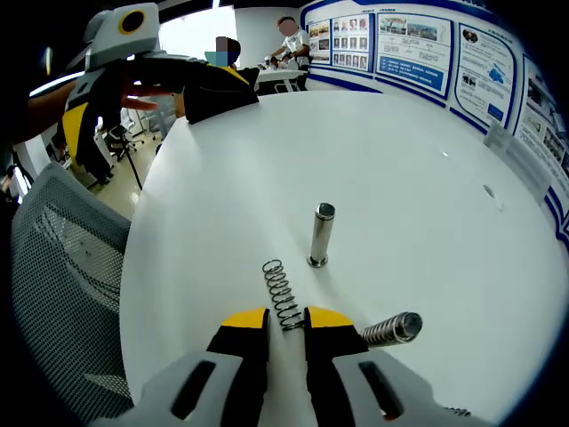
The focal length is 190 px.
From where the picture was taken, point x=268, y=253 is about 15.4 cm away.
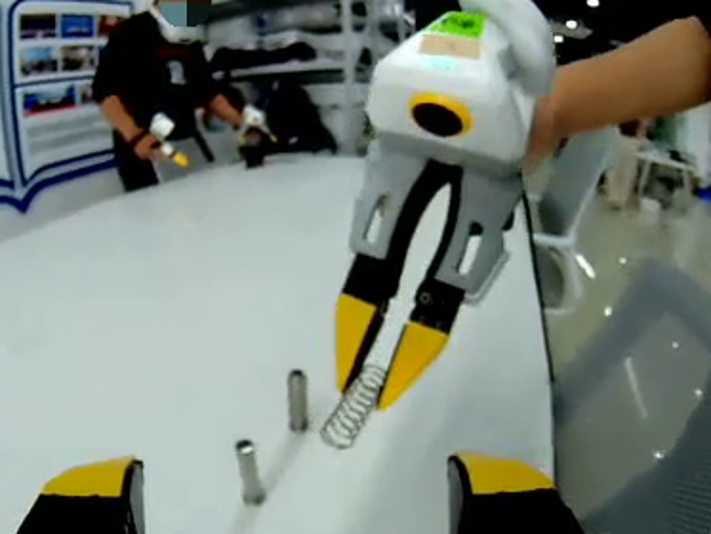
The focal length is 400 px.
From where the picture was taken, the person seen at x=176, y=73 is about 128.0 cm away.
